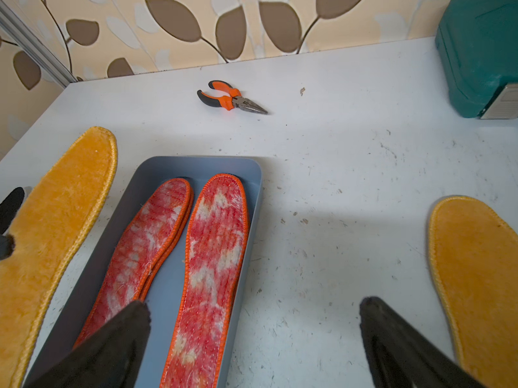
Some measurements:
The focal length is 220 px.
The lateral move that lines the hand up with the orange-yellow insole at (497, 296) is 7.9 inches to the right.
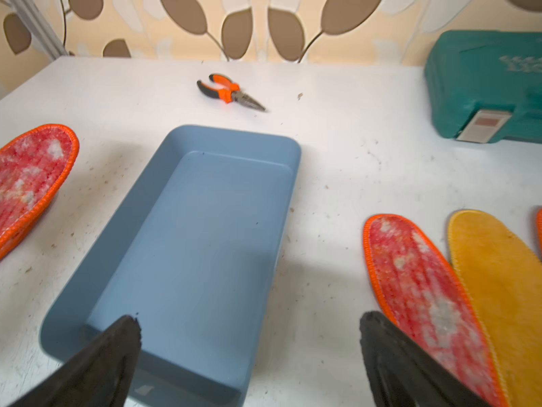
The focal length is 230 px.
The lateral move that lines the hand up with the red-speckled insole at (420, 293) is 6.2 inches to the right.
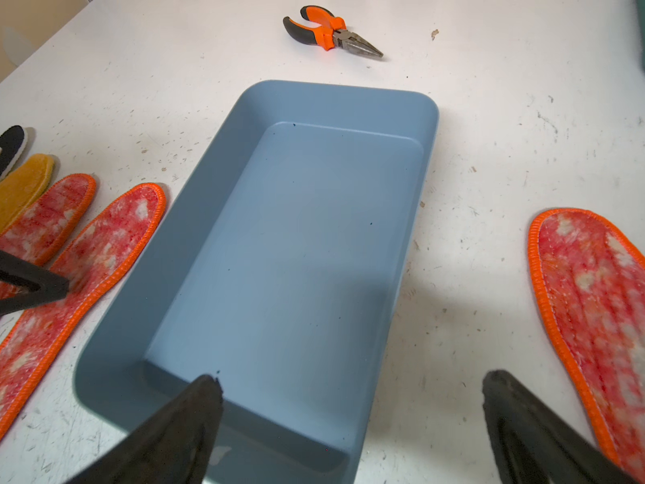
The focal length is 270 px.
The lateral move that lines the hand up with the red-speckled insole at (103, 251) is 9.0 inches to the left.
